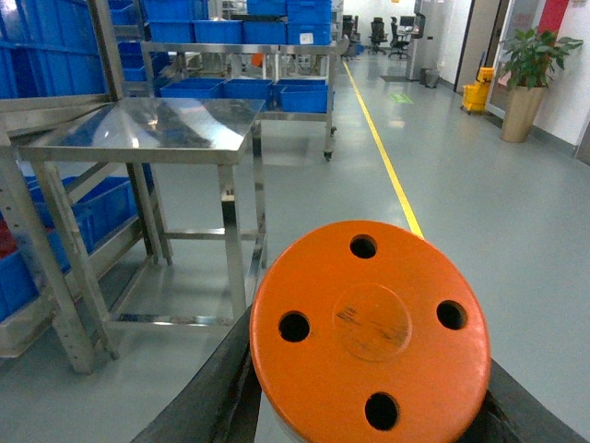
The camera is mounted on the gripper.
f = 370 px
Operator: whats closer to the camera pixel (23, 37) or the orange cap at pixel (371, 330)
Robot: the orange cap at pixel (371, 330)
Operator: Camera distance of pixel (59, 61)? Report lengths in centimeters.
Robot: 115.6 cm
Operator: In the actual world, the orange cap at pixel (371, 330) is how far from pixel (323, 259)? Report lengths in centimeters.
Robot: 1.6 cm
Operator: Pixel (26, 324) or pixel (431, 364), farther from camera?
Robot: pixel (26, 324)
